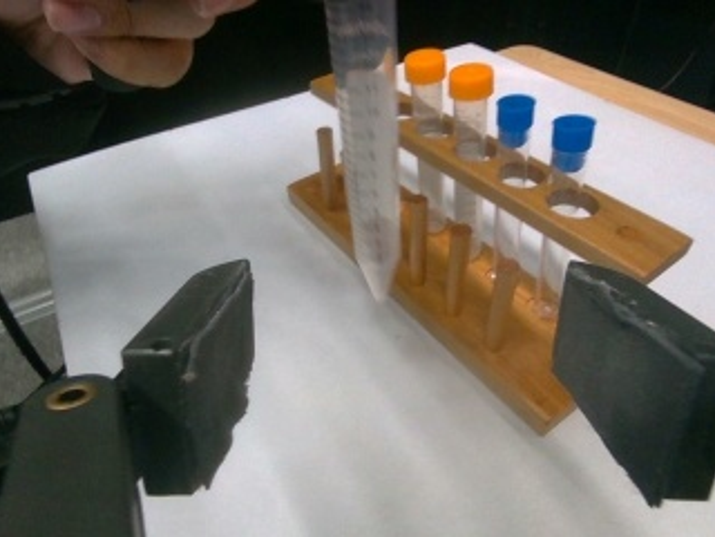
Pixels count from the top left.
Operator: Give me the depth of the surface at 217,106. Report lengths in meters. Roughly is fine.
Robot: Roughly 1.18 m.
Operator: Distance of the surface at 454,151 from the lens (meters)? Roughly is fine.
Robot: 0.25 m or so.
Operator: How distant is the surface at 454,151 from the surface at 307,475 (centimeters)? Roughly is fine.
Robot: Around 17 cm.
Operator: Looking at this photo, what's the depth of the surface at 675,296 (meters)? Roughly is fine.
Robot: That's 0.28 m.
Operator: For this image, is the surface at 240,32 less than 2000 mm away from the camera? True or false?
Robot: true
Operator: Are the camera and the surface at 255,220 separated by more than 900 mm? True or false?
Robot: false
